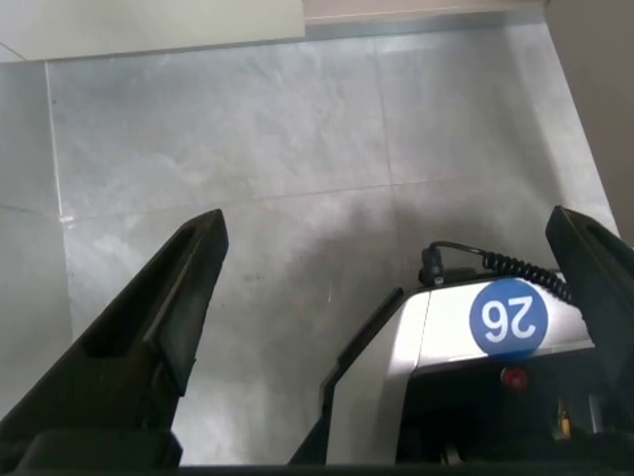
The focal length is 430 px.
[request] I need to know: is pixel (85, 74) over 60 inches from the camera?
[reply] no
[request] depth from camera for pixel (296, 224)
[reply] approx. 28.7 inches
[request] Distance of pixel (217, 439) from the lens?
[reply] approx. 28.5 inches
